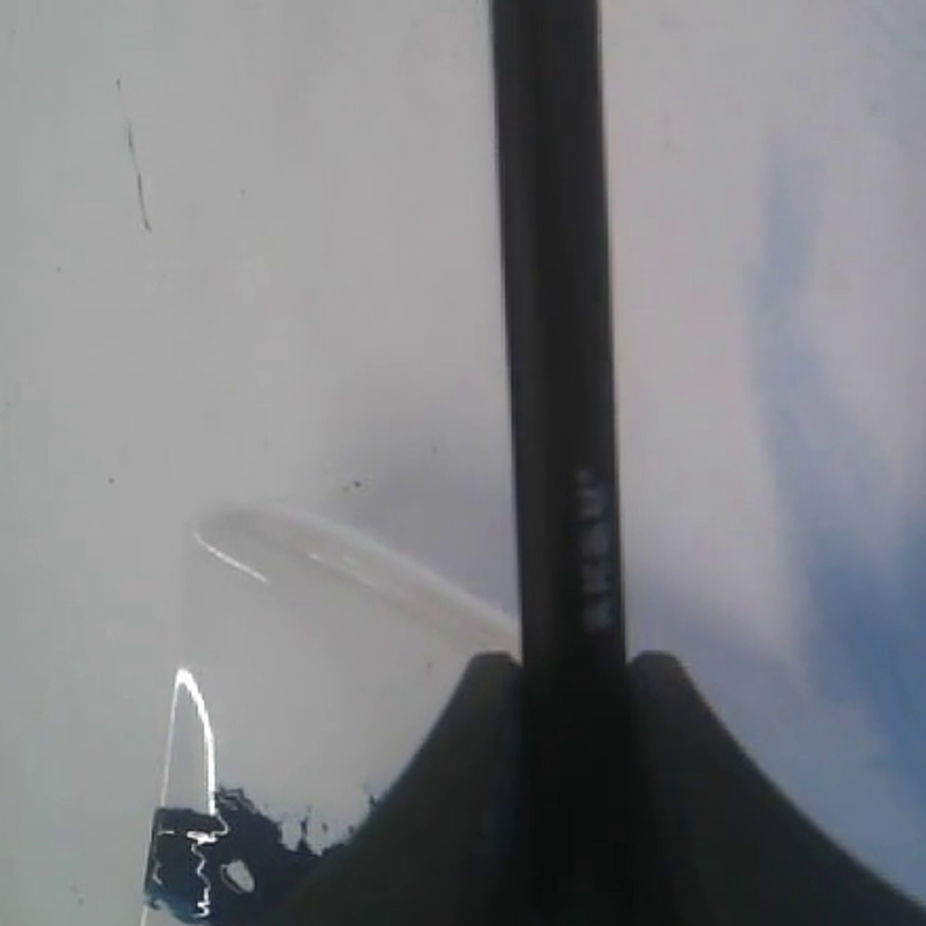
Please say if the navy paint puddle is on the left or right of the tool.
Left.

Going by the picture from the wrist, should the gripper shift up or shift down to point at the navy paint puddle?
Down.

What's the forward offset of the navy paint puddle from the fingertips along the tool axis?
9.7 centimeters.

